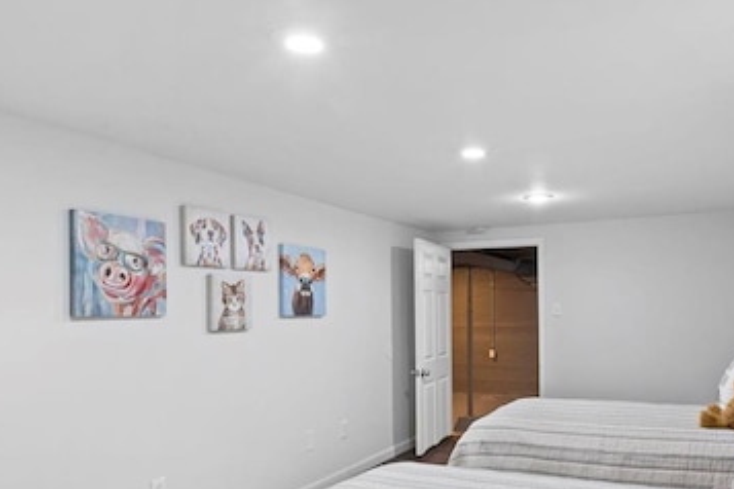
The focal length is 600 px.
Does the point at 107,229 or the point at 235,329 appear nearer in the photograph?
the point at 107,229

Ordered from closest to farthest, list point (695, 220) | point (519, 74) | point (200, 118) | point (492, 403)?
point (519, 74)
point (200, 118)
point (695, 220)
point (492, 403)

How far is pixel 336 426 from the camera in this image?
4782 mm

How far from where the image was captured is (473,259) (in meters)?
7.03

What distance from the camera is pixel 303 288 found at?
452 cm

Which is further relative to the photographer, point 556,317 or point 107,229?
point 556,317

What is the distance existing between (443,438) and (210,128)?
4.09 metres

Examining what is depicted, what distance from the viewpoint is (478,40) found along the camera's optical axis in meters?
1.96

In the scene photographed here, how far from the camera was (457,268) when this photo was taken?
7.41 meters

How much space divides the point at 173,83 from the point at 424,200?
2505 mm

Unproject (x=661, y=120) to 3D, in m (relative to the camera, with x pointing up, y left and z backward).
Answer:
(0.58, -1.37, -2.66)

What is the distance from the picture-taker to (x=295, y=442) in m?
4.35

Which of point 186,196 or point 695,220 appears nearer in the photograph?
point 186,196

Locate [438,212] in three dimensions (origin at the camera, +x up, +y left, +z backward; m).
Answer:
(0.26, -0.65, -5.21)

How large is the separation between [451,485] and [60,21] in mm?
2008

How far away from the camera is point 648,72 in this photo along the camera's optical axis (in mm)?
2147

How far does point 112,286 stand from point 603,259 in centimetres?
416

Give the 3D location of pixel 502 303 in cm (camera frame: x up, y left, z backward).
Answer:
(-77, -179, -755)

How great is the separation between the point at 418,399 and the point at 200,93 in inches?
144

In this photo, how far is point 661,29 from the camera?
1.82 meters

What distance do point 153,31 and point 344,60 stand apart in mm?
590

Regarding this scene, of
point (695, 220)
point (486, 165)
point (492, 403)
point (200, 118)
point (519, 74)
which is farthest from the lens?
point (492, 403)

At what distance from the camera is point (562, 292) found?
18.5 feet
